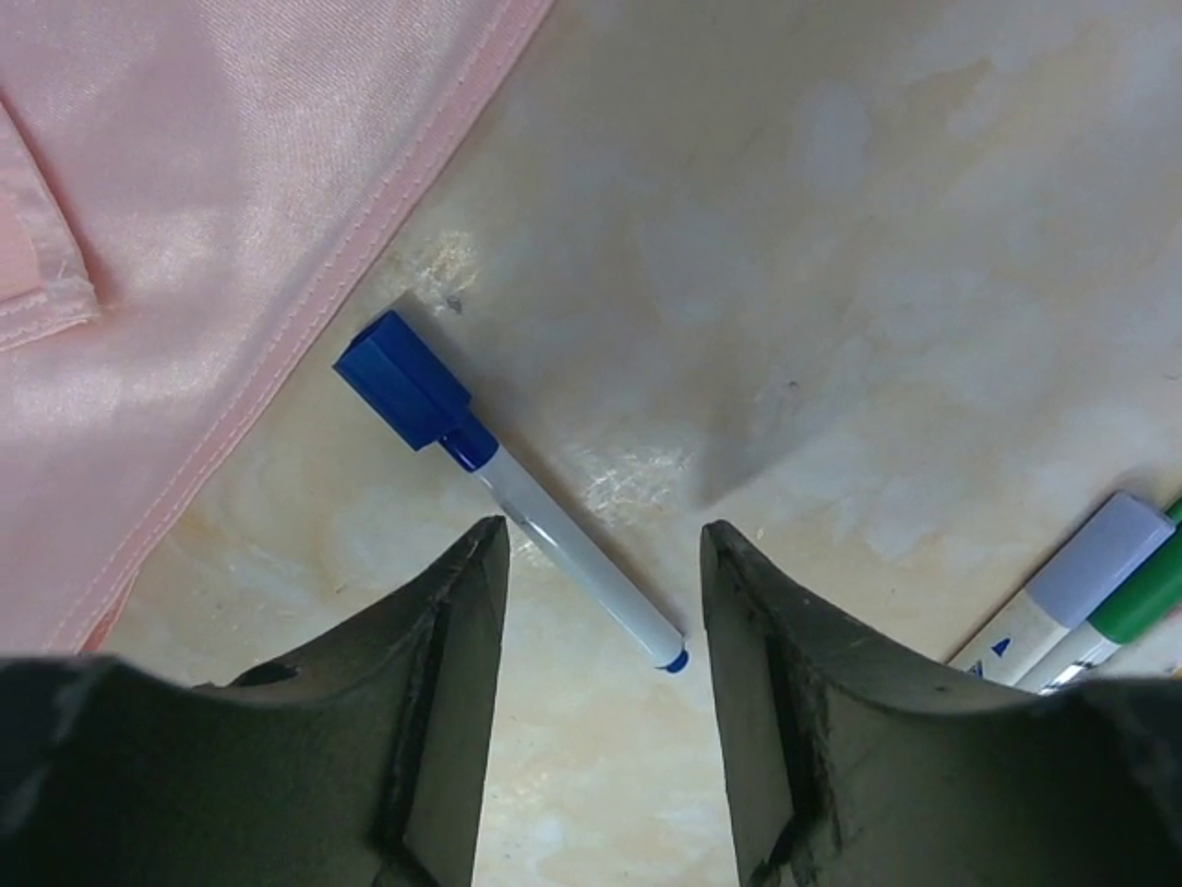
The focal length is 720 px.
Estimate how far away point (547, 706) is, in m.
0.19
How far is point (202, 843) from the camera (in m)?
0.04
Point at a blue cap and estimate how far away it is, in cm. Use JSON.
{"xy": [388, 364], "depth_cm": 13.2}
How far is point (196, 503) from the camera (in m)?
0.16
